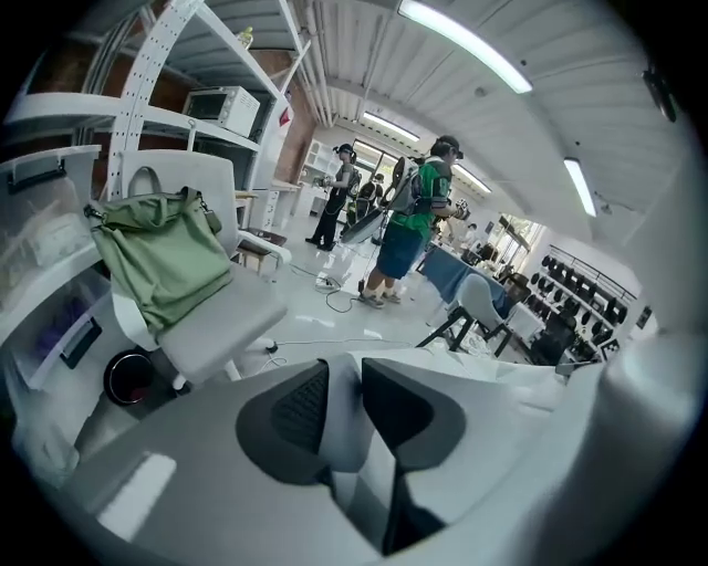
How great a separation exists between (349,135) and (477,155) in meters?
3.041

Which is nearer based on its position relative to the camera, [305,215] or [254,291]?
[254,291]

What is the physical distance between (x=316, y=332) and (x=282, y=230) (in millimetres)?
2088

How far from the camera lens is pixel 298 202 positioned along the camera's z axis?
363.5 centimetres

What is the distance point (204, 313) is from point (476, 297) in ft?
4.742

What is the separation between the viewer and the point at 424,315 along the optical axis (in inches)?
75.45

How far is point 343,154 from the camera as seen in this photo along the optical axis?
82.51 inches

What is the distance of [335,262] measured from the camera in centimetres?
228.8

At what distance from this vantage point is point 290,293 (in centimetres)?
137.1

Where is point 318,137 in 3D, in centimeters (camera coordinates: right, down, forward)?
(-83.6, -373.2, 348.0)

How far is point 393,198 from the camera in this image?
110.8 cm

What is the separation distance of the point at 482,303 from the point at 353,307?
3.484ft

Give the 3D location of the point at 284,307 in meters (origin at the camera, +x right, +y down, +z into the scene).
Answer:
(-0.257, 0.104, 0.624)

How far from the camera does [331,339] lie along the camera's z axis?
1.123m

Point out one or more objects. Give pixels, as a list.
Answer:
- tablecloth (166, 464)

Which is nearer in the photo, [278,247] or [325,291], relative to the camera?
[278,247]

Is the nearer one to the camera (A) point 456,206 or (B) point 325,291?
(A) point 456,206

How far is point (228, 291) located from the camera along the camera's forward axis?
54.1cm
